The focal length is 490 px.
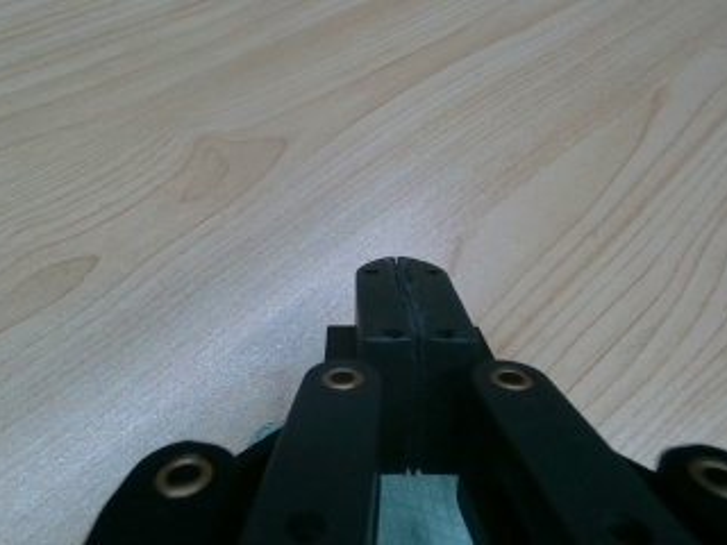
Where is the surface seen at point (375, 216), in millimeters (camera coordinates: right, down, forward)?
(4, -17, 149)

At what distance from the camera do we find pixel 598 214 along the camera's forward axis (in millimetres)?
159

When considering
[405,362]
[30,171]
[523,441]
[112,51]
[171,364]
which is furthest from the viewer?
[112,51]

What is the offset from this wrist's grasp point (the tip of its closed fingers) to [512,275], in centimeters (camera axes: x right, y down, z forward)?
(3.7, -0.7, 3.0)

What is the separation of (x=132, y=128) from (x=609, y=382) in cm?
15.9

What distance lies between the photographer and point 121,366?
0.119 metres

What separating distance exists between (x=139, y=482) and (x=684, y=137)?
0.202 m

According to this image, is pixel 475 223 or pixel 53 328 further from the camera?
pixel 475 223

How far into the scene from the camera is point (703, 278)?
0.151 m

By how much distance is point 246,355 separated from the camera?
0.407 feet

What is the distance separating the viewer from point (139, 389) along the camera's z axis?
0.384 feet

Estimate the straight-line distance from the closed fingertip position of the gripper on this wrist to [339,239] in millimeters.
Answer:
37

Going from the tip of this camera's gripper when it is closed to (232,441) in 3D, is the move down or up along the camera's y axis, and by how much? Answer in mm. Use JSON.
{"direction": "down", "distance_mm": 32}

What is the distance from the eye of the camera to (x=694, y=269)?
0.153 metres

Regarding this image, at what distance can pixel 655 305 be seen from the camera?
0.145m

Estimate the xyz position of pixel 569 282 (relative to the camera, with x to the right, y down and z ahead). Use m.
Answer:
(0.060, 0.003, 0.145)

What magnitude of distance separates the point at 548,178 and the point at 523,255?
0.109ft

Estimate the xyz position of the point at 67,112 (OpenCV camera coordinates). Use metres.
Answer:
(-0.095, -0.052, 0.155)

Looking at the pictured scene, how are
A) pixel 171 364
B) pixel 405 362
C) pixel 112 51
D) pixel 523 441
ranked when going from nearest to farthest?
pixel 523 441 → pixel 405 362 → pixel 171 364 → pixel 112 51

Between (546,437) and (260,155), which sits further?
(260,155)

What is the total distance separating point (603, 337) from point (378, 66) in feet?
0.391

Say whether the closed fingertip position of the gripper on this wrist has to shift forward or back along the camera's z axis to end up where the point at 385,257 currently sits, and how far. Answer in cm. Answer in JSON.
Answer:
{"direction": "forward", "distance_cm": 2.6}

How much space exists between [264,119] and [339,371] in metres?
0.112

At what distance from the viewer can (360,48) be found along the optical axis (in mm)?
184

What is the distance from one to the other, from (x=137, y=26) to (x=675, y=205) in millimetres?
198

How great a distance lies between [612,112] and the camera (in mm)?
182

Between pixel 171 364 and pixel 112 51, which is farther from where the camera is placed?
pixel 112 51
